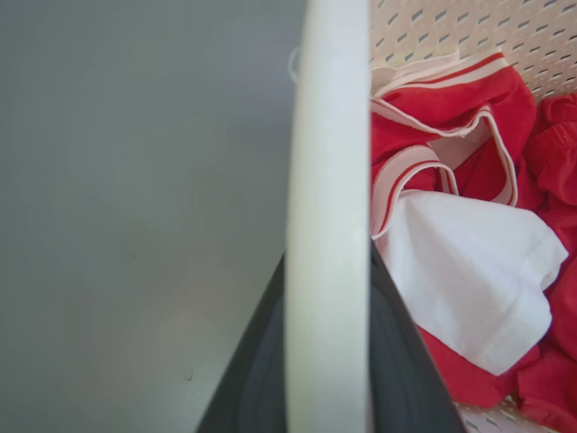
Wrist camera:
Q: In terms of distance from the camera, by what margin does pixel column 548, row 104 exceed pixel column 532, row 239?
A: around 28 millimeters
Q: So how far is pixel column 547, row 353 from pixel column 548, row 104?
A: around 130 millimeters
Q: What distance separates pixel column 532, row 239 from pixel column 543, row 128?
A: around 75 millimeters
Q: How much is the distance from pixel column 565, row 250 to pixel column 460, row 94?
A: around 85 millimeters
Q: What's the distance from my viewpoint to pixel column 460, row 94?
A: around 127 millimeters
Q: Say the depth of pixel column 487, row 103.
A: around 126 millimeters
